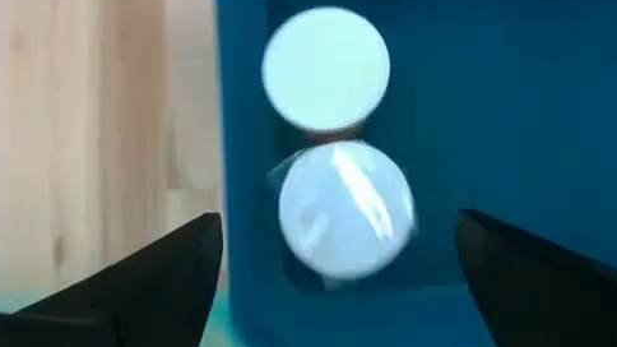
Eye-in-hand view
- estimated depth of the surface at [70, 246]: 0.213m.
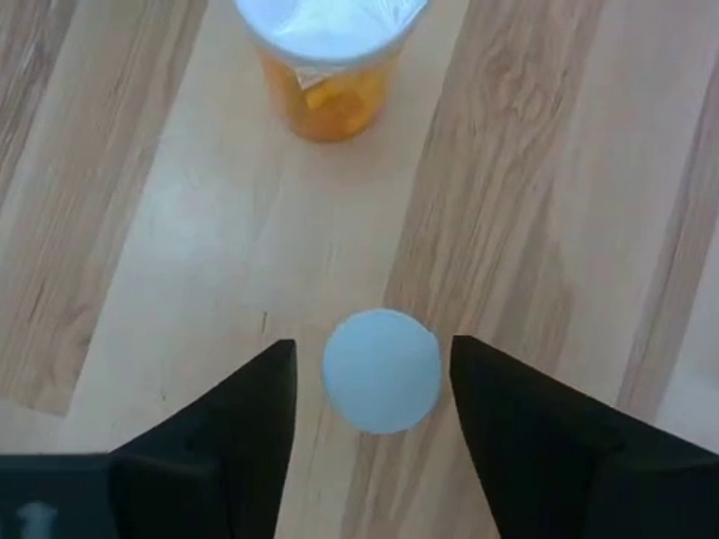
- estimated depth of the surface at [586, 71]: 0.178m.
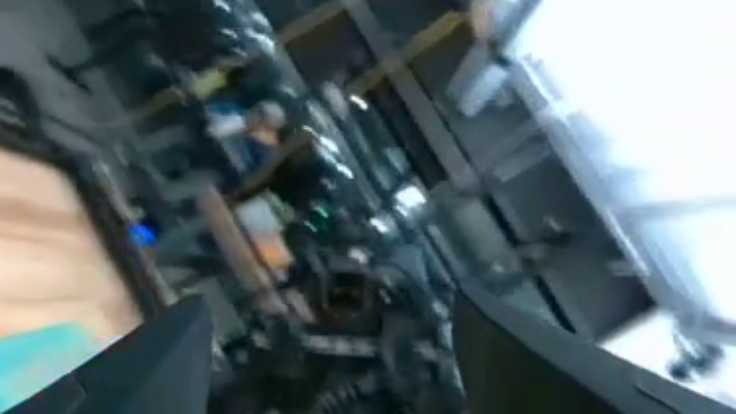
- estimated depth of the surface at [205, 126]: 3.876m.
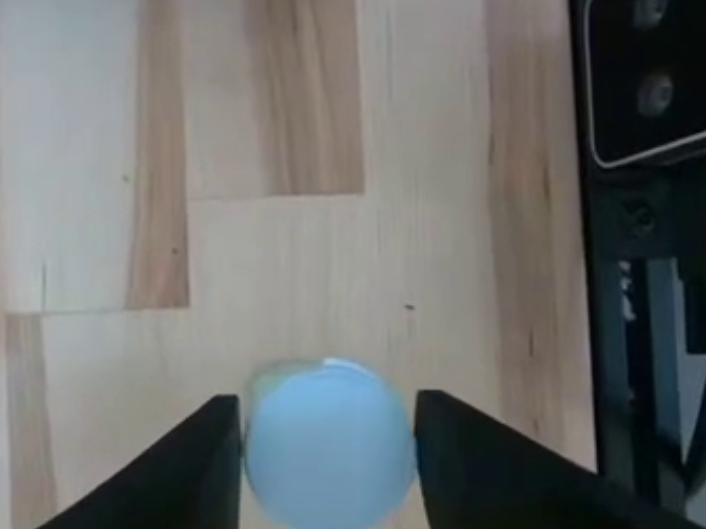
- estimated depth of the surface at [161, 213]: 0.162m.
